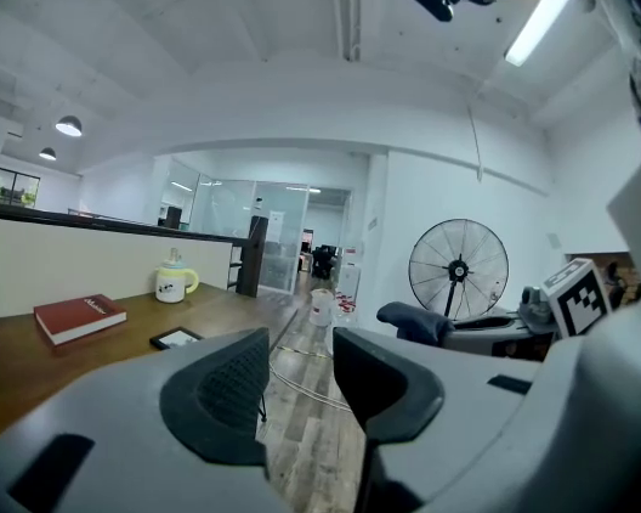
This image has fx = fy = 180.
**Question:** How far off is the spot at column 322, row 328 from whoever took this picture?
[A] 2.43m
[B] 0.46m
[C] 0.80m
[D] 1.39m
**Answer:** A

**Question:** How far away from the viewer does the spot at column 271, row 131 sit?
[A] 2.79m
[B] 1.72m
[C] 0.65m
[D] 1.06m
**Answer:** B

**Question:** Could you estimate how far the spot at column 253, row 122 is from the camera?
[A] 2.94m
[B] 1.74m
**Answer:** B

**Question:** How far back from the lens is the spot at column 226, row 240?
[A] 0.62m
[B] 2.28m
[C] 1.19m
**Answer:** C

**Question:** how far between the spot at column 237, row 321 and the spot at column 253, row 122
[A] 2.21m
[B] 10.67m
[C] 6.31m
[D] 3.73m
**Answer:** A

